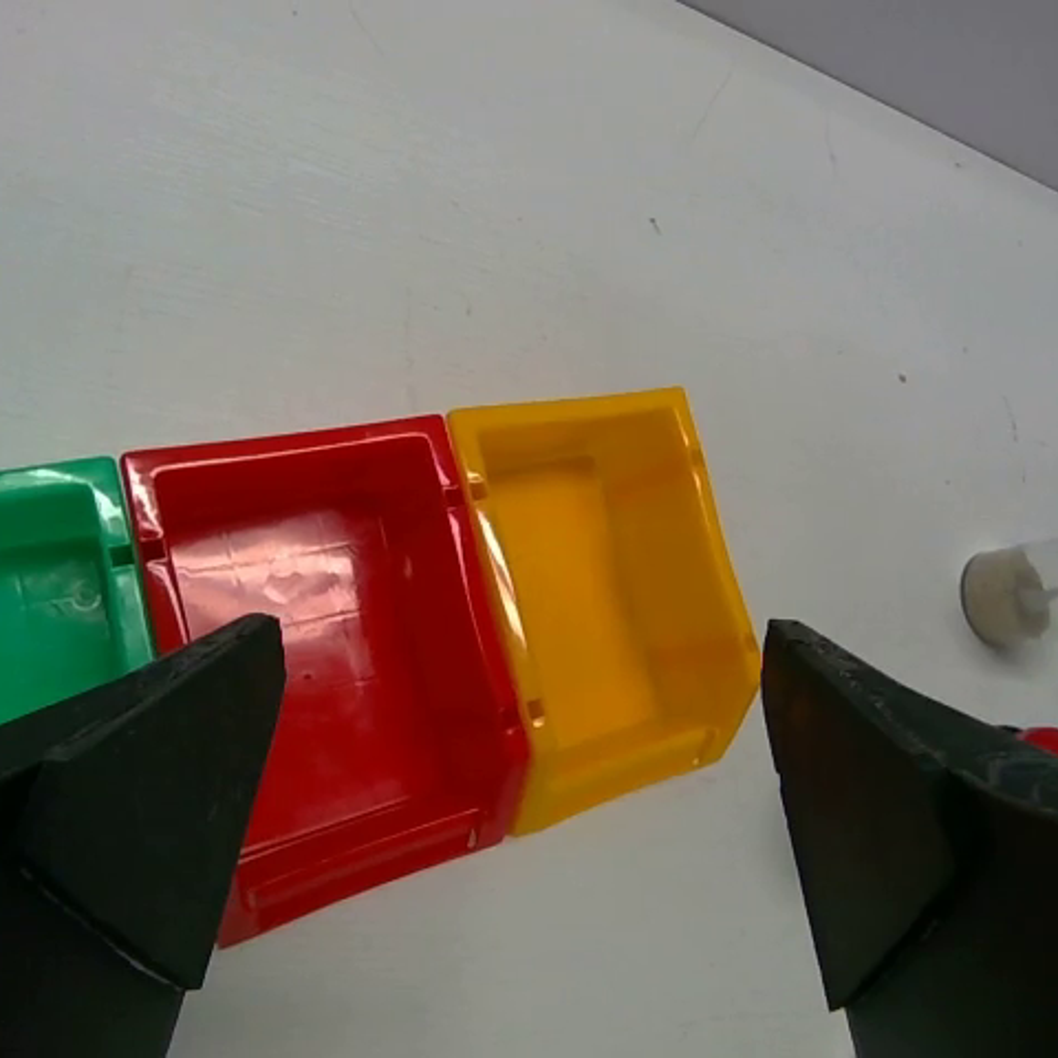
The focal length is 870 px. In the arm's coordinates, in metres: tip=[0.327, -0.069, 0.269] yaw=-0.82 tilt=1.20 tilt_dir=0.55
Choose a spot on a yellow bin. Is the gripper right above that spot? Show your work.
Yellow bin: pixel (618, 600)
Going straight down, the gripper lands at: (265, 714)
Gap right in the image ≈ 0.171 m
Gap up in the image ≈ 0.065 m
Image right, in the arm's axes = (cos(yaw), sin(yaw)) = (cos(-0.82), sin(-0.82)) = (0.682, -0.731)
Image up, in the arm's axes = (-sin(yaw), cos(yaw)) = (0.731, 0.682)
Move = gap right × image right + gap up × image up = 0.171 × (0.682, -0.731) + 0.065 × (0.731, 0.682) = (0.164, -0.081) m
New position = tip + move = (0.327, -0.069) + (0.164, -0.081) = (0.491, -0.150) m
Length of the move = √(0.164² + (-0.081)²) = 0.183 m
Lined up (within 0.02 m)? 0.183 ≥ 0.02, so no
